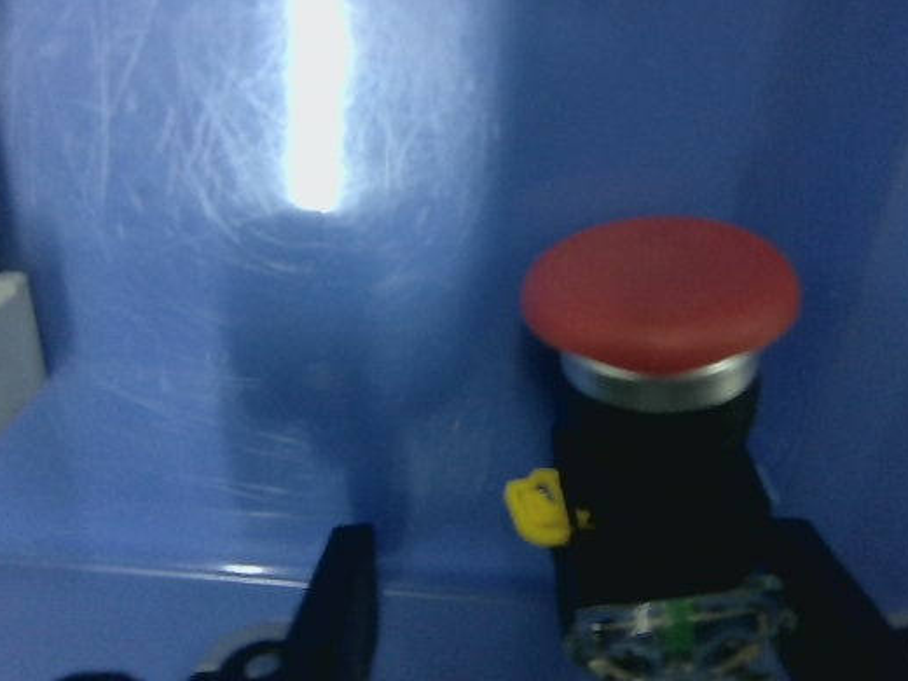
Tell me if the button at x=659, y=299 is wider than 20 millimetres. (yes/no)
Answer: Yes.
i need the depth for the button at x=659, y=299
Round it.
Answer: 11 centimetres.
